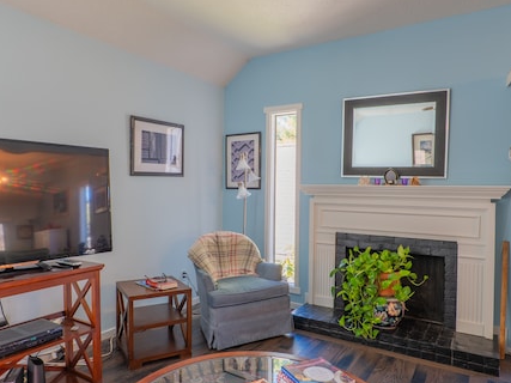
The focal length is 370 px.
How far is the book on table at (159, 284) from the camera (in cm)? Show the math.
Edges: (136, 283), (178, 283)
Real span ≈ 31.7 cm
Span in pixels = 178 − 136 = 42 px
Distance from the camera = focal length × real span ÷ span in pixels = 370 × 31.7 ÷ 42 = 279.3 cm
